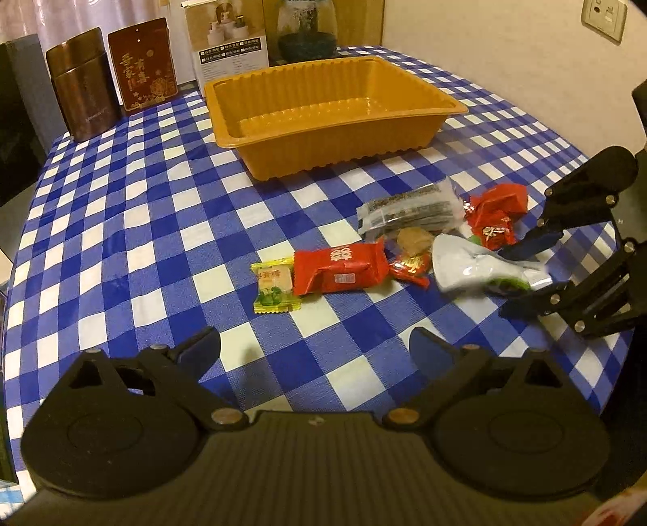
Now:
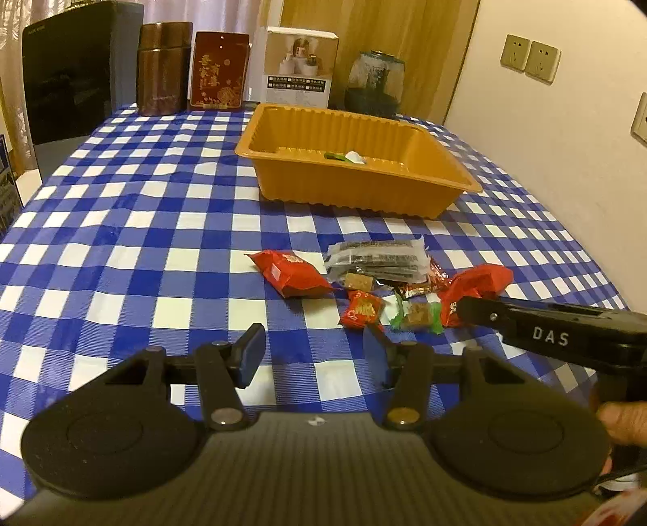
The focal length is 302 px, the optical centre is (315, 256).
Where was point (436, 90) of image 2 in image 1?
[366, 14]
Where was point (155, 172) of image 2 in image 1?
[127, 197]
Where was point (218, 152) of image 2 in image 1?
[182, 148]
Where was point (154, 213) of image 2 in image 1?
[152, 243]
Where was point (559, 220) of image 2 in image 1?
[528, 113]
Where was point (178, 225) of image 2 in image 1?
[186, 247]
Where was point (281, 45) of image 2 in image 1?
[203, 16]
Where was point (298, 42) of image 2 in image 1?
[220, 7]
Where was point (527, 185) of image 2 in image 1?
[485, 84]
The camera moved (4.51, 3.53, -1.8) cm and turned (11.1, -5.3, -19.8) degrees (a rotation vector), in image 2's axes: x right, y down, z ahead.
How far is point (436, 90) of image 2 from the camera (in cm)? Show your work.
Match in image 1: (366, 14)
Lens distortion: too large to triangulate
Estimated depth ≈ 70.0 cm
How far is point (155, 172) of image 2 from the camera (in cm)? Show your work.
Match in image 1: (127, 197)
Lens distortion: too large to triangulate
Estimated depth ≈ 33.3 cm
